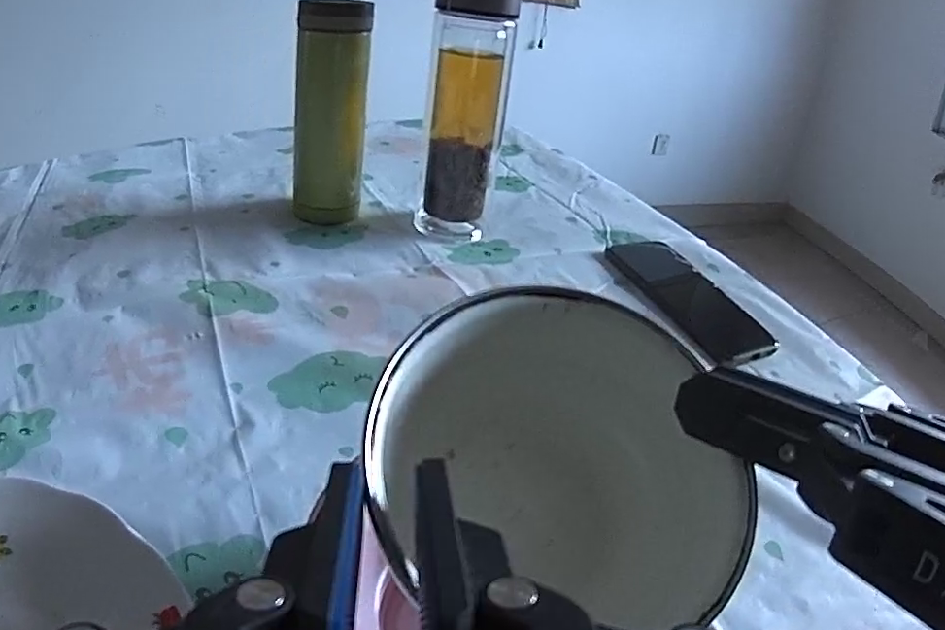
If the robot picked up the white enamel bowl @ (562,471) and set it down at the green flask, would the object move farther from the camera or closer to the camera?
Farther
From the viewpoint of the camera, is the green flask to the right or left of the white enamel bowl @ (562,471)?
Left
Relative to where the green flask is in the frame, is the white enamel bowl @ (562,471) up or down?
Down
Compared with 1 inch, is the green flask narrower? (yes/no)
No
